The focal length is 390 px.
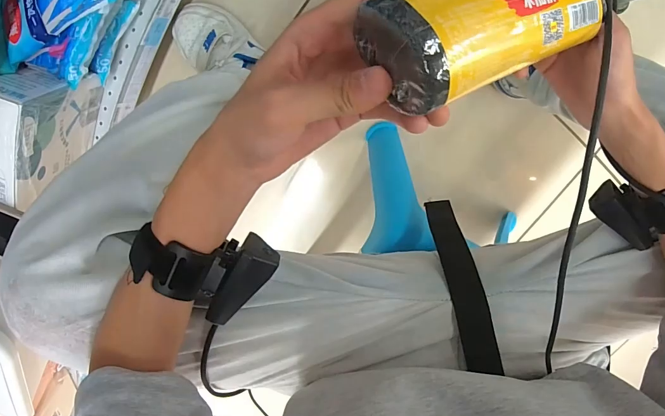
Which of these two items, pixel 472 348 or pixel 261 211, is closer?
pixel 472 348

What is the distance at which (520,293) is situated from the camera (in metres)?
0.320

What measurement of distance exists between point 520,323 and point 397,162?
13.37 inches

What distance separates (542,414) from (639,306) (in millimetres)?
201

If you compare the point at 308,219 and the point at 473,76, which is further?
the point at 308,219

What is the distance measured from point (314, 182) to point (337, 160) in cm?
6.1

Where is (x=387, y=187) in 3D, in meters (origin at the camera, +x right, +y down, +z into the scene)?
(0.079, -0.031, 0.570)

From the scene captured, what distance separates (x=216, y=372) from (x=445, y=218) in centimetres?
29.2

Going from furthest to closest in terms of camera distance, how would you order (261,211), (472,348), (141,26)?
(261,211), (141,26), (472,348)

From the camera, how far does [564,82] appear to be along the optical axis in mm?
240

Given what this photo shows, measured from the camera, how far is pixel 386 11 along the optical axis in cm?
14.5

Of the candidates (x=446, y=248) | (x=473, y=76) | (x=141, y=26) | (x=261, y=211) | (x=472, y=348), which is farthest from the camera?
(x=261, y=211)

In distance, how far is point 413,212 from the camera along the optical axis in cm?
51.0

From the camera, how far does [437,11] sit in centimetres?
13.9

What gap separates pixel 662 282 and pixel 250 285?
0.371 metres

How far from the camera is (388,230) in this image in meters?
0.502

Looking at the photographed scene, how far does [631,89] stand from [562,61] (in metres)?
0.061

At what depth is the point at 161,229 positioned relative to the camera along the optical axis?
0.227 m

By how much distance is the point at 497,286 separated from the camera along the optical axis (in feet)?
1.084

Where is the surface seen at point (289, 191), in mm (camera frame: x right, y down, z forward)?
(-83, -32, 747)

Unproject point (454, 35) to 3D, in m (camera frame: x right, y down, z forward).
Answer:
(0.044, -0.070, 0.140)

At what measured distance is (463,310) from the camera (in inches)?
12.88
